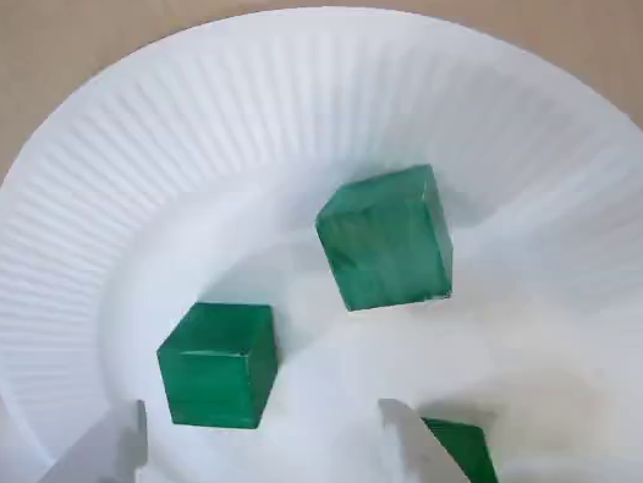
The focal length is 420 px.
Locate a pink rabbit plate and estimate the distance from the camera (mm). I don't see any pink rabbit plate in this image.
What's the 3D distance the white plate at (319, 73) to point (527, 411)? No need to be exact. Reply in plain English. The actual distance between the white plate at (319, 73) and point (527, 411) is close to 107 millimetres.
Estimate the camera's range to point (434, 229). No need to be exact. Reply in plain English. In camera coordinates, point (434, 229) has a depth of 83 millimetres.
